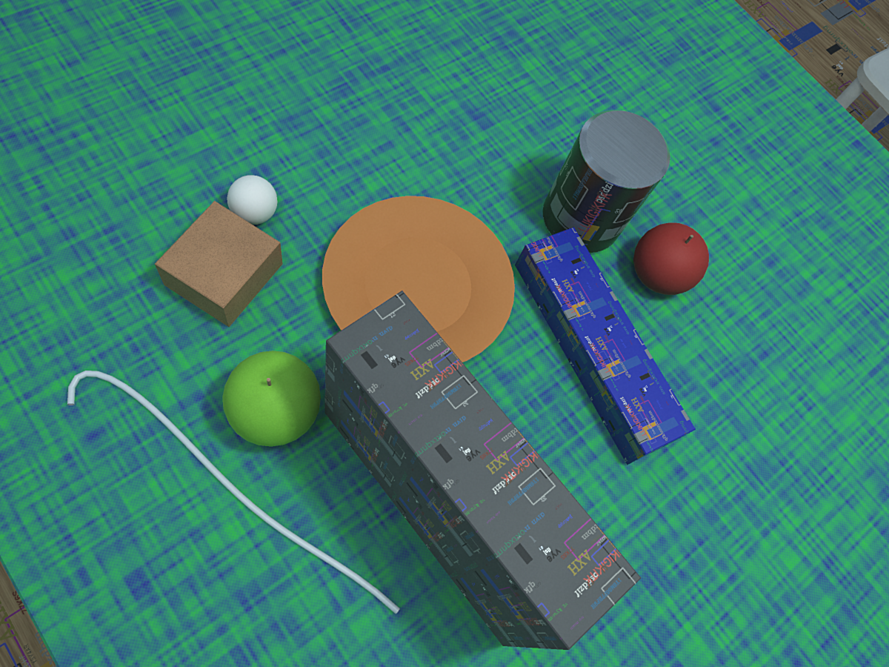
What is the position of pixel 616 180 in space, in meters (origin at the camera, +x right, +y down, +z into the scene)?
(0.130, -0.116, 0.542)

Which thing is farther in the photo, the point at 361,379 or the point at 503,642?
the point at 503,642

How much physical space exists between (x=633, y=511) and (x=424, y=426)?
0.238 metres

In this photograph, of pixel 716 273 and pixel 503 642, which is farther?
pixel 716 273

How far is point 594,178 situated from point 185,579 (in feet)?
1.360

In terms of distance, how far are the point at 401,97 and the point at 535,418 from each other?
330mm

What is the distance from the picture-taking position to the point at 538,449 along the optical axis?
0.564 metres

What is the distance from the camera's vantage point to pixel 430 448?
39.7cm

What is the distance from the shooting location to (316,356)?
56.5cm

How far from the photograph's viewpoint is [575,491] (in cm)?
55.6

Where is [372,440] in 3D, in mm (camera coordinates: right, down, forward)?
(-47, 70, 466)

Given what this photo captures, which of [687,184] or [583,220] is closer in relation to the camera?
[583,220]

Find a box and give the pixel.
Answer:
(470, 482)

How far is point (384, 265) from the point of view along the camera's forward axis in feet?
1.971

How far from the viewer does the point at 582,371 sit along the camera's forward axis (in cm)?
58.1

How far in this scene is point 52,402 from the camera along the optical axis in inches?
20.46

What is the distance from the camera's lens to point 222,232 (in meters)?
0.552

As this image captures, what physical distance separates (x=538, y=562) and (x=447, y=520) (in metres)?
0.065
